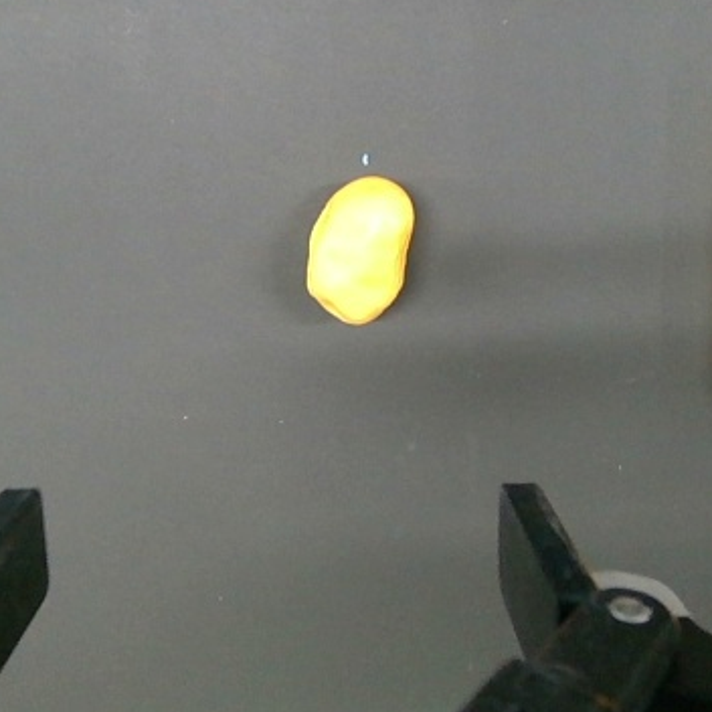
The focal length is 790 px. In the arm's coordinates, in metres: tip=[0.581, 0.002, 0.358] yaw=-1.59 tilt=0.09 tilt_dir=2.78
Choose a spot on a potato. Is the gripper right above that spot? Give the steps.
Potato: pixel (361, 251)
Going straight down, the gripper lands at: (322, 253)
Error right in the picture: about 0.023 m
Error up in the picture: about 0.001 m
Picture right, in the arm's axes = (cos(yaw), sin(yaw)) = (cos(-1.59), sin(-1.59)) = (-0.019, -1.000)
Picture up, in the arm's axes = (-sin(yaw), cos(yaw)) = (1.000, -0.019)
Move = error right * picture right + error up * picture up = 0.023 * (-0.019, -1.000) + 0.001 * (1.000, -0.019) = (0.001, -0.023) m
Target = tip + move = (0.581, 0.002) + (0.001, -0.023) = (0.582, -0.021) m
Distance to move = sqrt(0.001^2 + (-0.023)^2) = 0.023 m
Lined up (within 0.02 m)? 0.023 >= 0.02, so no
